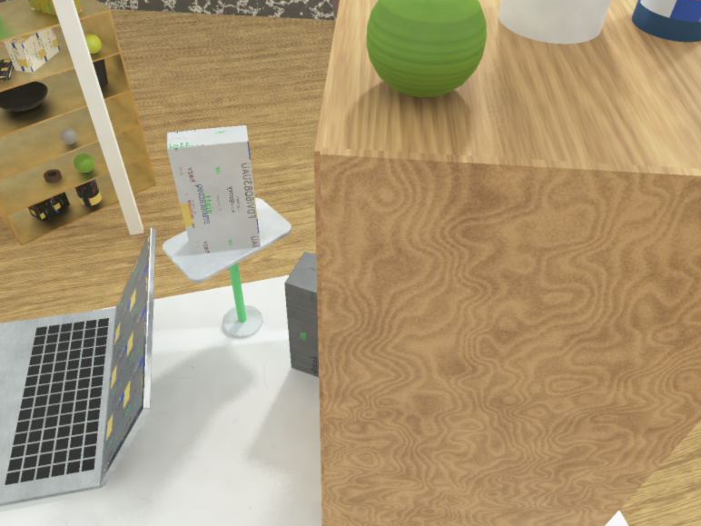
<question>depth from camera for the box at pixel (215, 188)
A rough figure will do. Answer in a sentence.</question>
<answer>The box at pixel (215, 188) sits about 0.74 meters away.</answer>
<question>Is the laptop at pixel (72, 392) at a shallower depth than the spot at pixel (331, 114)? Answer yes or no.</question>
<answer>No.</answer>
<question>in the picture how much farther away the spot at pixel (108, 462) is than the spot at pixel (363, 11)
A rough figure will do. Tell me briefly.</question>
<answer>By about 0.32 meters.</answer>
